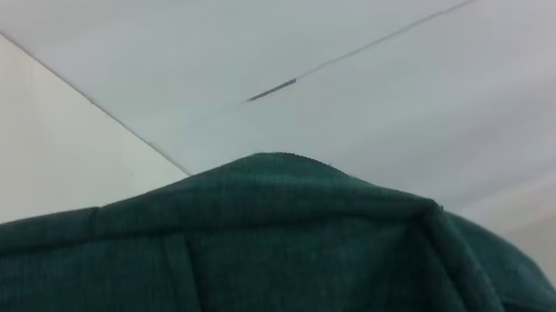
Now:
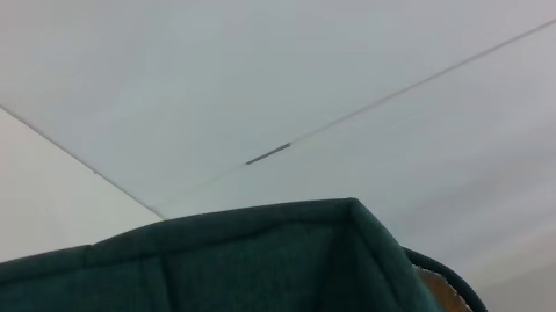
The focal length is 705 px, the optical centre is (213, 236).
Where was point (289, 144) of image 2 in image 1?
[294, 80]
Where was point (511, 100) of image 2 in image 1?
[526, 40]
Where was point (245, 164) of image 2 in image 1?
[247, 99]
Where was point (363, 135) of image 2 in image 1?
[372, 72]
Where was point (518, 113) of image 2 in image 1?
[533, 54]
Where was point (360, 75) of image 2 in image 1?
[371, 7]
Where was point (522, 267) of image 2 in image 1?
[524, 217]
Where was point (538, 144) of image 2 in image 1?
[550, 89]
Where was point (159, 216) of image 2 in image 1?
[159, 153]
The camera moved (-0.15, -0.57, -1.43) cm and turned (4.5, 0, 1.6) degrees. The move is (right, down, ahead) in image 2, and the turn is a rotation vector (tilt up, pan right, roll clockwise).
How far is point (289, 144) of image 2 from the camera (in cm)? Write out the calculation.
In image 1: (294, 80)
Lens distortion: small
Corrected for the turn = (294, 80) rotated by (-4.5, 0, -1.6) degrees = (289, 135)
Disparity in y = 135 − 144 = -9 px, too small to triangulate
Estimated depth ≈ 61.2 cm
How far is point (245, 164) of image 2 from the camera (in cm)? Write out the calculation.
In image 1: (247, 99)
Lens distortion: small
Corrected for the turn = (247, 99) rotated by (-4.5, 0, -1.6) degrees = (244, 155)
Disparity in y = 155 − 164 = -9 px, too small to triangulate
Estimated depth ≈ 62.2 cm
